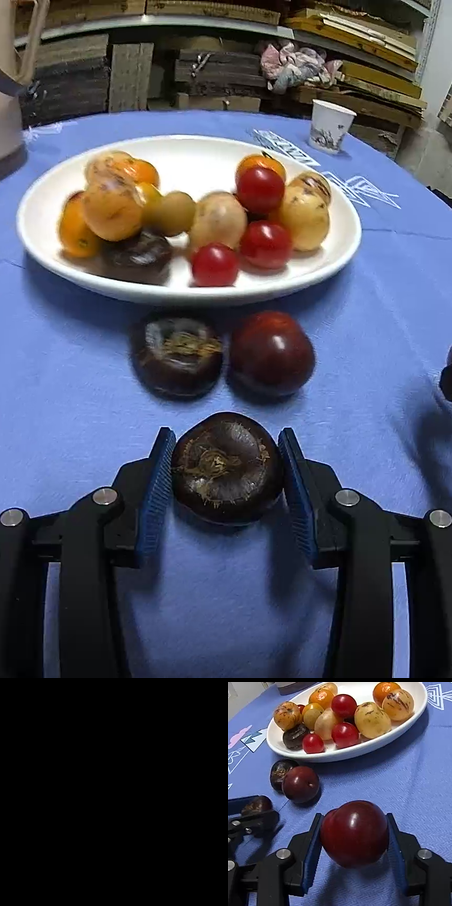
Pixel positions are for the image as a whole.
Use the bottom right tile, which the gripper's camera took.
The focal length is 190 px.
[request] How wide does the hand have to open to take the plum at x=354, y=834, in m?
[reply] around 0.040 m
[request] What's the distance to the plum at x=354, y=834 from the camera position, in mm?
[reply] around 94 mm
